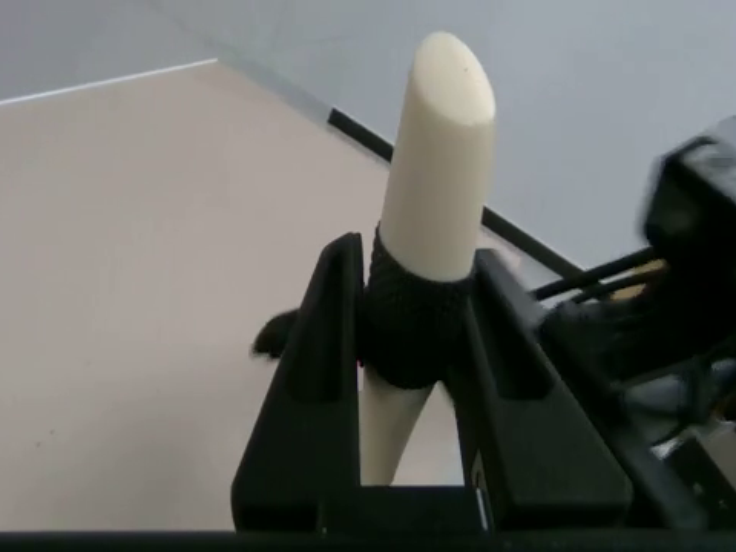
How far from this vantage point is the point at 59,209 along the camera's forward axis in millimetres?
502

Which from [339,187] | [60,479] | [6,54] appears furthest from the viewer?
[339,187]

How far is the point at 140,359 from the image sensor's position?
0.415 meters

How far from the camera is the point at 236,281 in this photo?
0.532 m

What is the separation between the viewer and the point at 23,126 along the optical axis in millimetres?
575

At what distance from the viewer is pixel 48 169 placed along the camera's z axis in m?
0.540

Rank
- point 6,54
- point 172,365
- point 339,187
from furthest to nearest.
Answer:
point 339,187, point 6,54, point 172,365

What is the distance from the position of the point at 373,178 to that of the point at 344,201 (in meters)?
0.096

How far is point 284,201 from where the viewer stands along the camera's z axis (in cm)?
68.8

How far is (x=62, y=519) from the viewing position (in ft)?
1.018

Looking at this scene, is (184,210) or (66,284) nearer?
(66,284)

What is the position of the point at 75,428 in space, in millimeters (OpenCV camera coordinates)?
(-208, 109, 354)

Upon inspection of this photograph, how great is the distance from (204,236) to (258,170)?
192 millimetres

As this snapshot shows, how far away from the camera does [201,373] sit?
43.1 cm

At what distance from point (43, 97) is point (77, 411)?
46.8 centimetres

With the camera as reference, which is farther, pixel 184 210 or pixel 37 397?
pixel 184 210

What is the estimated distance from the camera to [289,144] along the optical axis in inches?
31.42

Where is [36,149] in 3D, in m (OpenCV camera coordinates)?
(-0.368, -0.140, 0.555)

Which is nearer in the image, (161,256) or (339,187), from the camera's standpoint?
(161,256)

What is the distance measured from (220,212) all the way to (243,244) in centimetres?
6.0

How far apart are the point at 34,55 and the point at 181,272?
0.345m

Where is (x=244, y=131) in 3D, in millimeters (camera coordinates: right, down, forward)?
(-192, -225, 784)

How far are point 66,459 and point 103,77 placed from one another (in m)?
0.580
